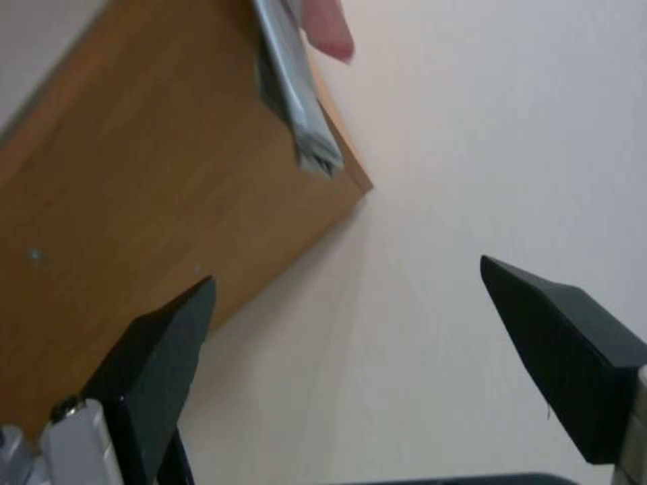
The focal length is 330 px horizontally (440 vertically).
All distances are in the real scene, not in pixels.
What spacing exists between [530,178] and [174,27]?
0.361m

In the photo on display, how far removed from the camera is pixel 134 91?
0.146 metres

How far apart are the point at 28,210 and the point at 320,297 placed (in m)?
0.306

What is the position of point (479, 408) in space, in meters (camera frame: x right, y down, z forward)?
(0.175, 0.135, 0.358)

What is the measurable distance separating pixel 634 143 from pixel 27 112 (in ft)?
1.558

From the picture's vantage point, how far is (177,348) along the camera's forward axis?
0.097 m

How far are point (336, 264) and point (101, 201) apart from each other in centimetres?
27.8

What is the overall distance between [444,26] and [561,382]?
0.389 meters

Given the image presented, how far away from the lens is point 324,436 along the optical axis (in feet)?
1.361

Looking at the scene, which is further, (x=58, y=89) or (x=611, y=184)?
(x=611, y=184)

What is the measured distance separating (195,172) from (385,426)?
31.0 centimetres

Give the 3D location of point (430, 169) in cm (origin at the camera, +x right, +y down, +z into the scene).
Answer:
(12.9, -6.7, 38.7)

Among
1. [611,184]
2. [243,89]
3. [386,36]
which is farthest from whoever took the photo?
[386,36]

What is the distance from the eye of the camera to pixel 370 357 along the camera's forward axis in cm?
40.0

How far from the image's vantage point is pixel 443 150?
383 mm

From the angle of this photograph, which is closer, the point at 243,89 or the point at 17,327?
the point at 243,89

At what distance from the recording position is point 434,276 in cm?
37.9

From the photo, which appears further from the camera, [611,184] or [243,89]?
[611,184]

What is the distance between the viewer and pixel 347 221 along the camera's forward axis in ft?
1.365

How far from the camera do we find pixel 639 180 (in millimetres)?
322

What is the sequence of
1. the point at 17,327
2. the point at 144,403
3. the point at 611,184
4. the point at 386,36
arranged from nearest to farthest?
the point at 144,403
the point at 17,327
the point at 611,184
the point at 386,36

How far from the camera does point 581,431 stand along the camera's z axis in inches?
3.02

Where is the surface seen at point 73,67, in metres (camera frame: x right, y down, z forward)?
(-0.096, -0.052, 0.127)
